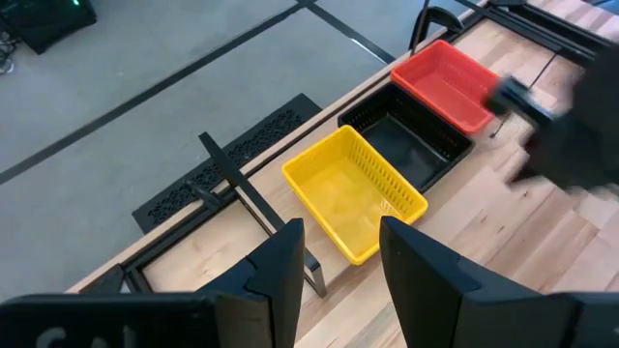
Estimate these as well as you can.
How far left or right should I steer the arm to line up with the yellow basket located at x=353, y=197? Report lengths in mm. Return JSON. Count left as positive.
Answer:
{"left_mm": -47}
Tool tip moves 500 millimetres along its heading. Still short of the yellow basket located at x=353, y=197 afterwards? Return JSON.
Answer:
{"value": false}
